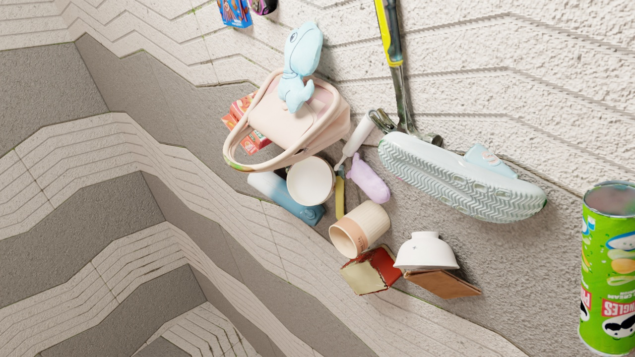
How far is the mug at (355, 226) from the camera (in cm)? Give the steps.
Edge pixels: (335, 247), (384, 209)
Physical size ≈ 13.2 cm
Size in the image = √((384 - 335)² + (247 - 209)²) = 62 px
Focal length ≈ 460 px
Distance from the camera = focal length × physical size / size in the image = 460 × 13.2 / 62 = 97.9 cm
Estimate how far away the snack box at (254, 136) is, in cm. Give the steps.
Edge pixels: (236, 100), (262, 148)
Physical size ≈ 12.3 cm
Size in the image = √((262 - 236)² + (148 - 100)²) = 55 px
Distance from the camera = focal length × physical size / size in the image = 460 × 12.3 / 55 = 102.9 cm
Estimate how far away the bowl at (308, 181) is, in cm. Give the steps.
Edge pixels: (310, 156), (310, 206)
Physical size ≈ 11.3 cm
Size in the image = 206 - 156 = 50 px
Distance from the camera = focal length × physical size / size in the image = 460 × 11.3 / 50 = 104.0 cm
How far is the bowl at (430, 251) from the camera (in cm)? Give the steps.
Edge pixels: (393, 266), (458, 264)
Physical size ≈ 12.0 cm
Size in the image = √((458 - 393)² + (266 - 264)²) = 65 px
Distance from the camera = focal length × physical size / size in the image = 460 × 12.0 / 65 = 84.9 cm
